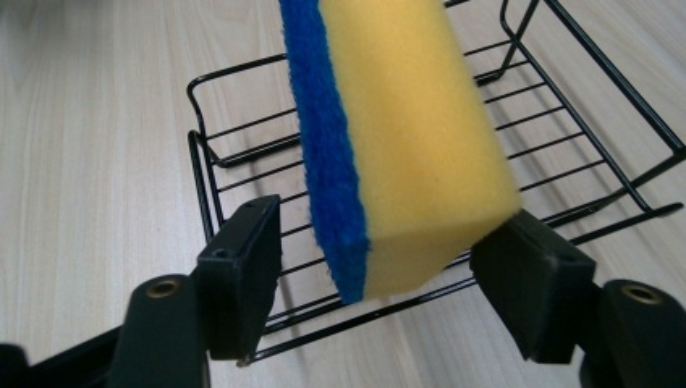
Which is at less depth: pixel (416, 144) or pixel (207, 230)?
pixel (416, 144)
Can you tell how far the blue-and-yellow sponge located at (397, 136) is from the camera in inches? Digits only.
2.5
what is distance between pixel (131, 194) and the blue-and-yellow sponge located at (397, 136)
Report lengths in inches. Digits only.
8.7
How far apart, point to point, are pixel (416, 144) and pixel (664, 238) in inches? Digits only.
8.2
